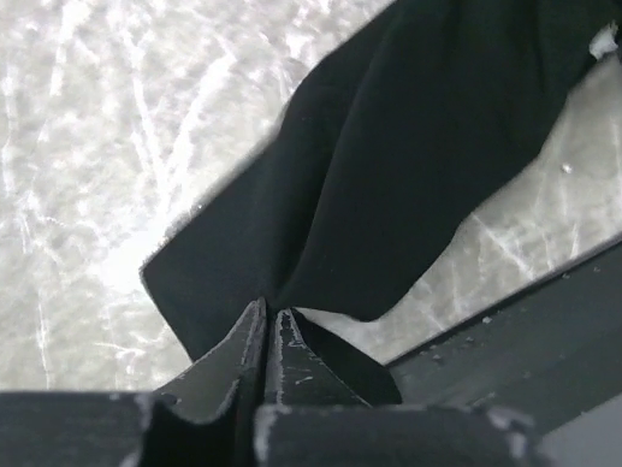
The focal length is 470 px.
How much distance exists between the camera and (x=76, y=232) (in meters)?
0.43

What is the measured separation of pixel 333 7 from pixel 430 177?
178 mm

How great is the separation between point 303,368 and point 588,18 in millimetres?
419

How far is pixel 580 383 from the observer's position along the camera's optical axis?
0.41 meters

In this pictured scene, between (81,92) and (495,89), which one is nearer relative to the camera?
(495,89)

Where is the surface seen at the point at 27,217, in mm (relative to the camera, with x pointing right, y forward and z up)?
(-265, 427, 15)

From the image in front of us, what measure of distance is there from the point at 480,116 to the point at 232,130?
0.692 feet

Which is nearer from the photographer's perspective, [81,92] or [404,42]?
[404,42]

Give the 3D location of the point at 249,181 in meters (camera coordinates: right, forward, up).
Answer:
(-0.054, 0.413, 0.045)

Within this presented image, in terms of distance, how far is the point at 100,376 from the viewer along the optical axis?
42.2cm

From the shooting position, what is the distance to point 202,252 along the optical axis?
0.40m

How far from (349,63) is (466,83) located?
9.5 centimetres

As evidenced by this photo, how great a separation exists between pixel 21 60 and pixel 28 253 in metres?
0.18

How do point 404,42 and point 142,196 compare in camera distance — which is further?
point 142,196

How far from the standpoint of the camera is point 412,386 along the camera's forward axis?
1.368 feet

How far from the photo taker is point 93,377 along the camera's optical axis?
422 mm

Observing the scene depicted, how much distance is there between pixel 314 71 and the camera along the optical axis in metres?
0.40

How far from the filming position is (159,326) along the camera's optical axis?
16.64 inches

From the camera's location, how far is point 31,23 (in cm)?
43.2

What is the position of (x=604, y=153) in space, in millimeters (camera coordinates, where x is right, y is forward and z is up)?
(258, 426, 70)

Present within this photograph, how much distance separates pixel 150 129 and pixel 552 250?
377 millimetres
